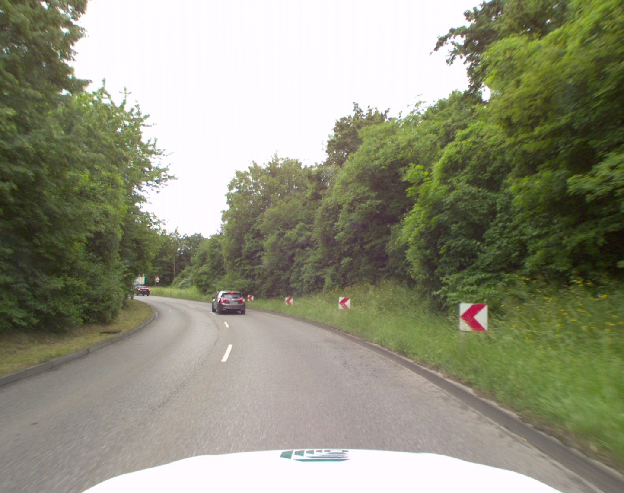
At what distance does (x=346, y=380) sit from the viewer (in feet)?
23.3

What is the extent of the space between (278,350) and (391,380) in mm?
4476

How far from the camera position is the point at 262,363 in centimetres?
885

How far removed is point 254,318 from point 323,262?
7691 millimetres

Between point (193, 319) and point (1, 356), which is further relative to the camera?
point (193, 319)

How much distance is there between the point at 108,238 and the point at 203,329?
5.05m

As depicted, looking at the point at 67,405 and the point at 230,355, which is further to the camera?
the point at 230,355

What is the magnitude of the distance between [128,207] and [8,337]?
11.4 meters

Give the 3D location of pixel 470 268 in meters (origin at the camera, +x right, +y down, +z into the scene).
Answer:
(4.57, 0.66, 12.15)

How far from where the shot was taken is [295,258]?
3192cm

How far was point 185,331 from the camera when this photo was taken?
16.2m

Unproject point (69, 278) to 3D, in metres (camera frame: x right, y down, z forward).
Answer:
(-7.23, 0.94, 12.38)

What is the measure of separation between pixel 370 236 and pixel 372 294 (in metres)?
6.46

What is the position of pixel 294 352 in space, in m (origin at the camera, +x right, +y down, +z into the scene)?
(-0.46, 2.65, 10.33)

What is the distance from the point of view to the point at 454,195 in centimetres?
1259

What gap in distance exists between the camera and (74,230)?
12.1 m

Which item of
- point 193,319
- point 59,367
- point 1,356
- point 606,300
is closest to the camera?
point 606,300

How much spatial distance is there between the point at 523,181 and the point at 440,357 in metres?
4.79

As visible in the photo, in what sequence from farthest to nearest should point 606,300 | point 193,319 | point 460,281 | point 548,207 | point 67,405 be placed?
point 193,319 > point 460,281 > point 548,207 > point 606,300 > point 67,405

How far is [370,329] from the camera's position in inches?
483

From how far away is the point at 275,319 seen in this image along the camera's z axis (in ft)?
72.8

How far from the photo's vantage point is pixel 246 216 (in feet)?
152

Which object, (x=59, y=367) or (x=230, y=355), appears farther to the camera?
(x=230, y=355)
